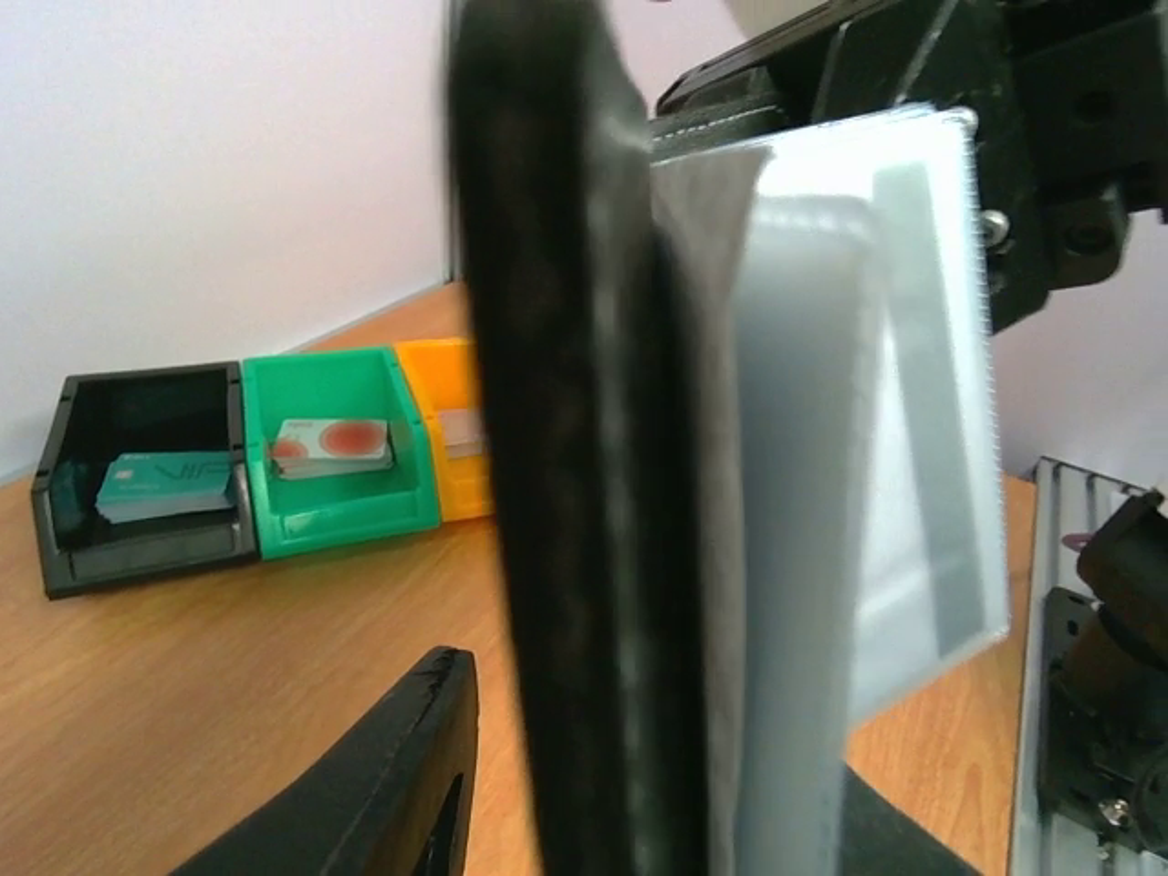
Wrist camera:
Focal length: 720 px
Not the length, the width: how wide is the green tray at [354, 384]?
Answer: That'd be about 11.8 cm.
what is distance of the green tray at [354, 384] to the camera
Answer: 60.9 cm, roughly.
